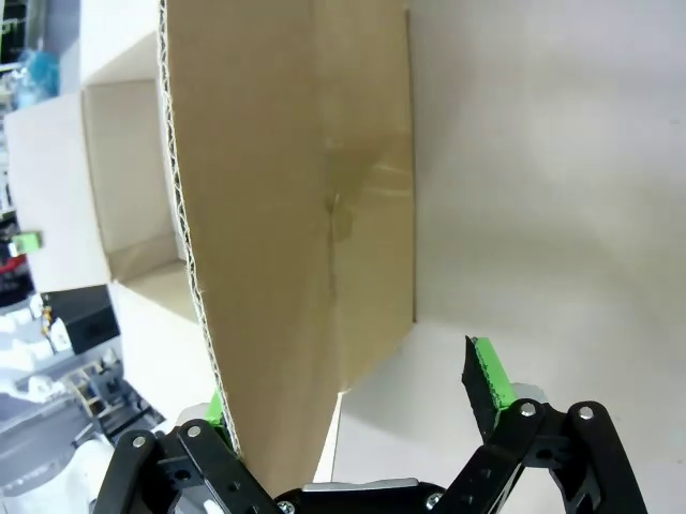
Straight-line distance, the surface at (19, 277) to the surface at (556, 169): 201 in.
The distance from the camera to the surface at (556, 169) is 8 in.
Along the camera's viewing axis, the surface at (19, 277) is 137 in out.
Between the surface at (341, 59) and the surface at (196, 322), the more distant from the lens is the surface at (196, 322).
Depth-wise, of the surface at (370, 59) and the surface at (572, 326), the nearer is the surface at (370, 59).
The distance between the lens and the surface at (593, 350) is 9 in.
